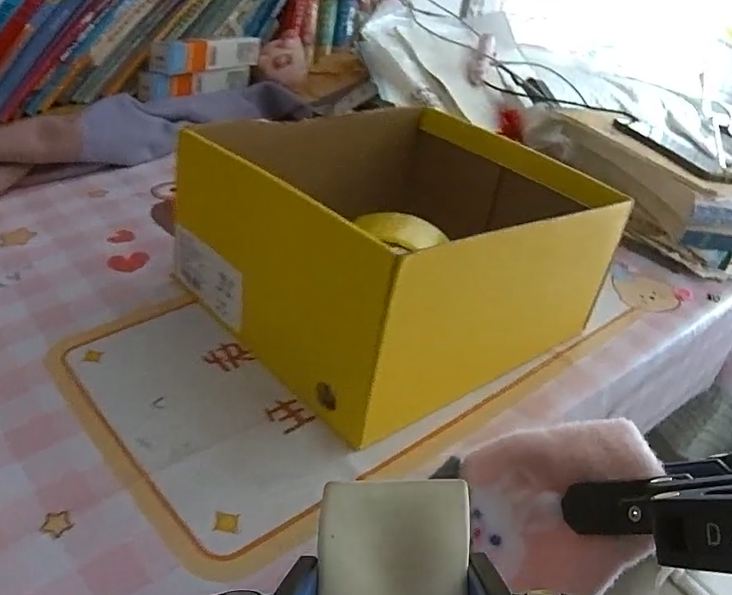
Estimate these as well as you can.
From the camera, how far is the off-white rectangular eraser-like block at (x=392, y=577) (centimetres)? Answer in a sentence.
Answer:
Measured from the camera, the off-white rectangular eraser-like block at (x=392, y=577) is 12 centimetres away.
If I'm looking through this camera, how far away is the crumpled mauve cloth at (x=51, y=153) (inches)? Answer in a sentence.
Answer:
Relative to the camera, the crumpled mauve cloth at (x=51, y=153) sits at a depth of 22 inches.
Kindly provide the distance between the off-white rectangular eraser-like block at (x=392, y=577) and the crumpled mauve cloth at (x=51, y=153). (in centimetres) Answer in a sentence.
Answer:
The distance from the off-white rectangular eraser-like block at (x=392, y=577) to the crumpled mauve cloth at (x=51, y=153) is 59 centimetres.
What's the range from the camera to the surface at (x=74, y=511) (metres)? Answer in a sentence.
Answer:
Measured from the camera, the surface at (x=74, y=511) is 0.25 metres away.
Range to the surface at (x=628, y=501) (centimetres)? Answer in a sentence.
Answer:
From where the picture was taken, the surface at (x=628, y=501) is about 17 centimetres away.
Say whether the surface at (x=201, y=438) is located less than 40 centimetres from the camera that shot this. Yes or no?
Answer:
Yes.
